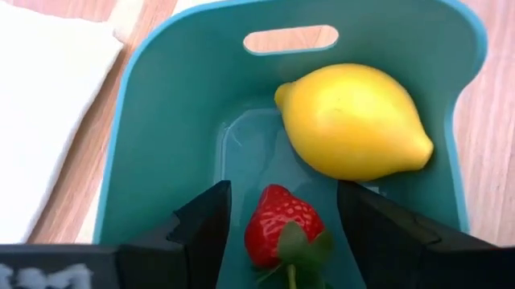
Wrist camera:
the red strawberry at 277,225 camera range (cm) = 9.3
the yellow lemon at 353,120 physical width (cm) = 4.4
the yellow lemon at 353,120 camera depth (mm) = 85
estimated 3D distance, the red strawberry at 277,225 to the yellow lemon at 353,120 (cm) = 4.5
